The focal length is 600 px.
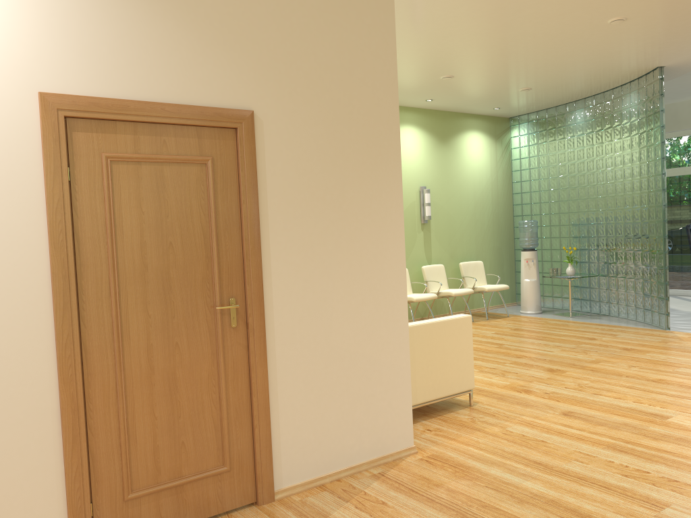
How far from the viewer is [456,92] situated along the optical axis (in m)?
8.42

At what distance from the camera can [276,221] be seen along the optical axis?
3.28m

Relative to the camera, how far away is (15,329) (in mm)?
2556

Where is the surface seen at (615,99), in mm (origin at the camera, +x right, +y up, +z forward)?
(3898, 2307, 8652)

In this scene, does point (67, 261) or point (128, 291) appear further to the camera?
point (128, 291)

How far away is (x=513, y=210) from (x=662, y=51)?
4.16m

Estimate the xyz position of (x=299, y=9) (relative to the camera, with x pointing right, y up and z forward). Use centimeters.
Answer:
(-26, 140, 336)

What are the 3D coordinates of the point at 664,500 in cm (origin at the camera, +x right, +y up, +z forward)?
(163, -124, 306)

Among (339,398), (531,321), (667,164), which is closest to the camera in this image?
(339,398)

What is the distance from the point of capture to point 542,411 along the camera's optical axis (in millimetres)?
4605

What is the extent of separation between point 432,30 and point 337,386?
3789 mm

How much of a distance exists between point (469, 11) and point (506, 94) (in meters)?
3.67

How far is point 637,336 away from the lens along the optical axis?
7.35 meters

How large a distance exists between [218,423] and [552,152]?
8.37 meters

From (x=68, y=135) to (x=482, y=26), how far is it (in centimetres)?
430

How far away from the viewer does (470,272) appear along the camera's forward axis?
9755 mm

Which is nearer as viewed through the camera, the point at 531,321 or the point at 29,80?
the point at 29,80

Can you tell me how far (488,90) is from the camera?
8383mm

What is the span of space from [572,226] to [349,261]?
23.3 feet

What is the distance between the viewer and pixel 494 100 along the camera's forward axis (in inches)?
357

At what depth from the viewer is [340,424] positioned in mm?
3545

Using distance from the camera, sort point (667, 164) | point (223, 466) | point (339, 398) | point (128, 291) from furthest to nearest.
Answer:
point (667, 164)
point (339, 398)
point (223, 466)
point (128, 291)

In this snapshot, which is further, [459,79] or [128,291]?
[459,79]
